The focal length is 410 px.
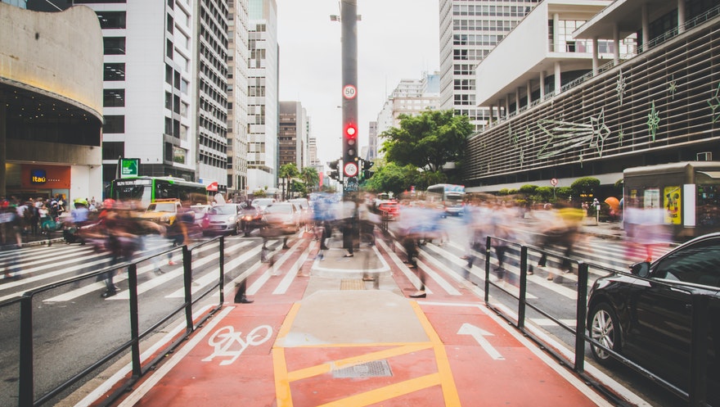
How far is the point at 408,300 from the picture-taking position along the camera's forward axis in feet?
24.0

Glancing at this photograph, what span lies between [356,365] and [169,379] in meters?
1.93

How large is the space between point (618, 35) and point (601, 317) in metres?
34.4

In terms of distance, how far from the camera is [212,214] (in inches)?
860

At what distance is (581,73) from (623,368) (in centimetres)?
4569

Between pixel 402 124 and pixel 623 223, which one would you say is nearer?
pixel 623 223

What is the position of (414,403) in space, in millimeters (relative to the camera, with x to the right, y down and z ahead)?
(488, 1791, 3713)

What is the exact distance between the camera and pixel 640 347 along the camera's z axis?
13.2ft

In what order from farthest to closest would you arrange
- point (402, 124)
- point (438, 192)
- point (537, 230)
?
point (402, 124)
point (438, 192)
point (537, 230)

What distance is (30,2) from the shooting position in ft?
112

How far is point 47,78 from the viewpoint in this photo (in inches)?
931

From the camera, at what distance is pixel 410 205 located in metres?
10.7

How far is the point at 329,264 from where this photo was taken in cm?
1209

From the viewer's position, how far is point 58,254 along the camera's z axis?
15.3 meters

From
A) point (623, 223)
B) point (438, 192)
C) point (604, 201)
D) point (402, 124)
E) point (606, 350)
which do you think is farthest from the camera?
point (402, 124)

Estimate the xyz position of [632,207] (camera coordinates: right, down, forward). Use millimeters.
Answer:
(12529, 188, 19000)

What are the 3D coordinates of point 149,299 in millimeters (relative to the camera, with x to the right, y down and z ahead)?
(-2466, 1121, 4844)

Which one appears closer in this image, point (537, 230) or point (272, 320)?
point (272, 320)

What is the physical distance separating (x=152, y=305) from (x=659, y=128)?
27.2 m

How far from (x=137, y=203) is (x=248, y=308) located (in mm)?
5019

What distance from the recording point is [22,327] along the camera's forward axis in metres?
2.85

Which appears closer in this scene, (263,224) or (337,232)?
(263,224)

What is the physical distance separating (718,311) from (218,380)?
4385 mm
